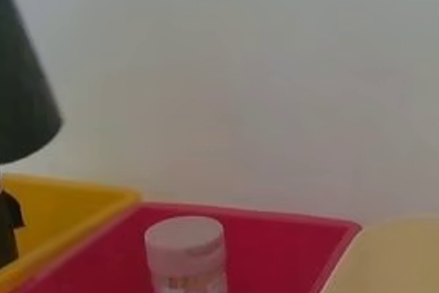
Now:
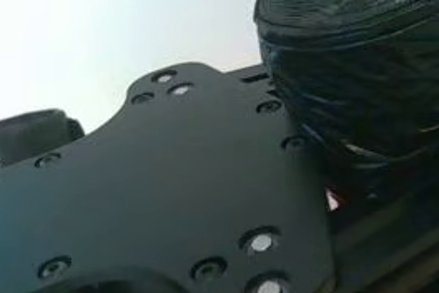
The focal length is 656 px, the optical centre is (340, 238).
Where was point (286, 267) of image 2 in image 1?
moved
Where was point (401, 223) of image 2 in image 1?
moved
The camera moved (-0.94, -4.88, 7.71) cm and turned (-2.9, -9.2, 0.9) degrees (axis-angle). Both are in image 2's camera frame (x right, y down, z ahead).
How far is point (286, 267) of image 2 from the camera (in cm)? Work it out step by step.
In image 1: it moved, so can't triangulate
Estimated depth: about 8.8 cm
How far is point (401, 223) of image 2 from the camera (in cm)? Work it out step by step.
In image 1: it moved, so can't triangulate
Estimated depth: about 9.7 cm
